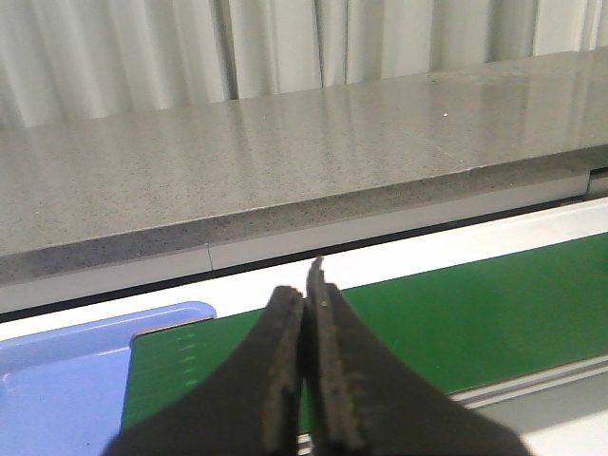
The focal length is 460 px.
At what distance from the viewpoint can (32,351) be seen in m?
0.508

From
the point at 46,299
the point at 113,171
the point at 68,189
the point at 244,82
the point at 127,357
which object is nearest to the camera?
the point at 127,357

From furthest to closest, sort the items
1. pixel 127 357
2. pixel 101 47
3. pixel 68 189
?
pixel 101 47 > pixel 68 189 > pixel 127 357

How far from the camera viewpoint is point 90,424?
440mm

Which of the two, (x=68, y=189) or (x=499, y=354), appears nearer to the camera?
(x=499, y=354)

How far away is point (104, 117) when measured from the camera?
44.28 inches

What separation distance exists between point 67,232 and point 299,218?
0.296 metres

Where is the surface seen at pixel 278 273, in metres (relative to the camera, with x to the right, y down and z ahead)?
(-0.035, 0.091, 0.636)

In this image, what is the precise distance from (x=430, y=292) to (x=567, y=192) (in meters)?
0.397

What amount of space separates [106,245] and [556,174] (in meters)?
0.633

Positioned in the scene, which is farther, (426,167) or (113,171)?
(113,171)

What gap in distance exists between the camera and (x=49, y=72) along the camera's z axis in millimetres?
1052

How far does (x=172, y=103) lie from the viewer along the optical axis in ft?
3.780

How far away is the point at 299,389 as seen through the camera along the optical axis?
0.320 ft

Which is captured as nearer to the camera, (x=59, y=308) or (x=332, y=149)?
(x=59, y=308)

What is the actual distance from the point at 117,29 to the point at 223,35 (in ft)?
0.774

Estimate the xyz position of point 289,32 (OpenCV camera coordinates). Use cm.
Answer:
(-3.7, -42.1, 113.0)

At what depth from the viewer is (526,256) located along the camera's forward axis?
0.485 m

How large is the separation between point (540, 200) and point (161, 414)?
757 millimetres

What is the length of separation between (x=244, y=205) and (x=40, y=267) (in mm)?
259

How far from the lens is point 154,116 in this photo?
1.097 meters

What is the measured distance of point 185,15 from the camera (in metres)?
1.066

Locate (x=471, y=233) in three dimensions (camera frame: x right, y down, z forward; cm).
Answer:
(24.0, 3.8, 67.2)
